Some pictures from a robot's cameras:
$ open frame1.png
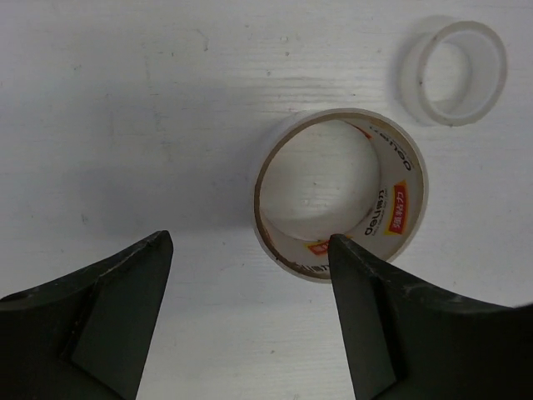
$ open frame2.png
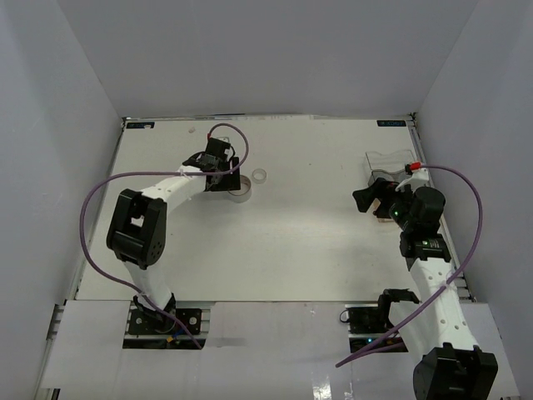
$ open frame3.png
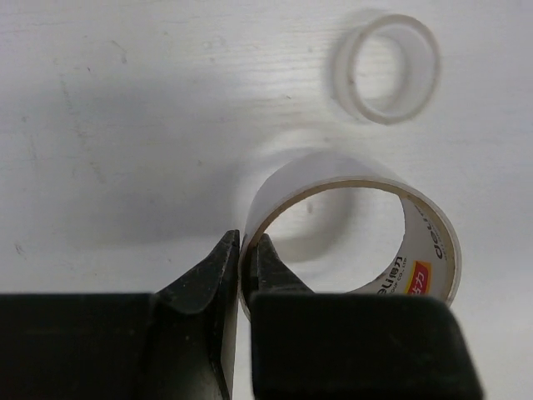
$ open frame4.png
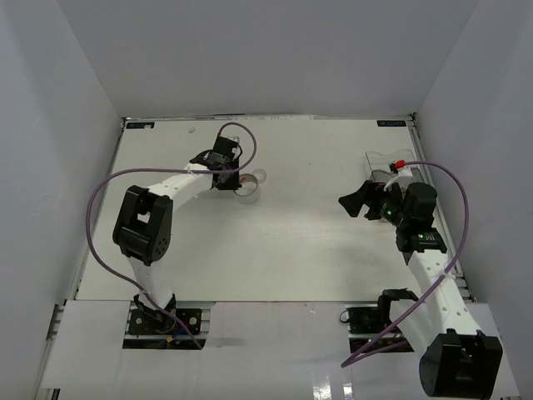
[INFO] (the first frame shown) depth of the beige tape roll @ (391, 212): 0.177 m.
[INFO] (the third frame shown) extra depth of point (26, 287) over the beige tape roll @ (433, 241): 0.048 m.
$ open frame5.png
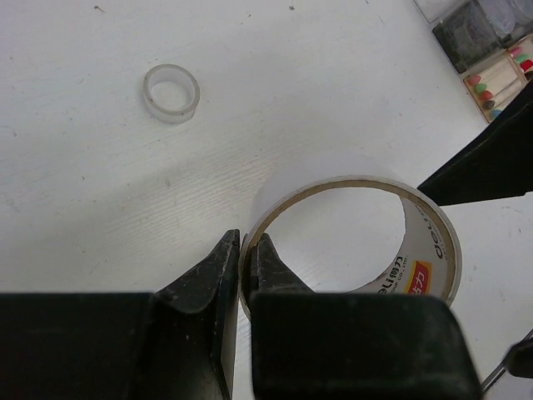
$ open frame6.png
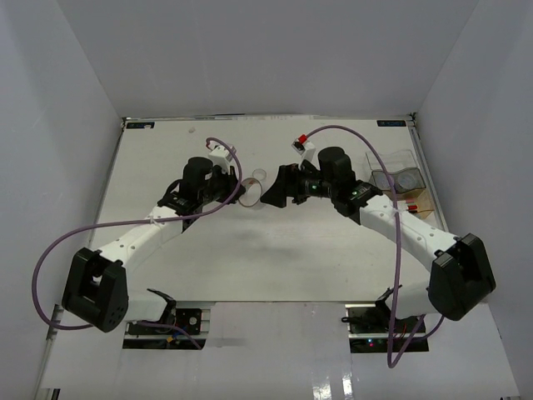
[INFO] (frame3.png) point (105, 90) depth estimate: 0.164 m.
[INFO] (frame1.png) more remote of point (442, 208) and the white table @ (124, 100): Point (442, 208).
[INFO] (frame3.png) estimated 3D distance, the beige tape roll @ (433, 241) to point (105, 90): 0.172 m.
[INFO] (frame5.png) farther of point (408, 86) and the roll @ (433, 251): Point (408, 86).
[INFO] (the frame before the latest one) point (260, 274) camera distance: 0.093 m.
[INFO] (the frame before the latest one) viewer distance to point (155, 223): 0.286 m.
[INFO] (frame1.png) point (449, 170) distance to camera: 0.199 m.
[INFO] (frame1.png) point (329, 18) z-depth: 0.172 m.
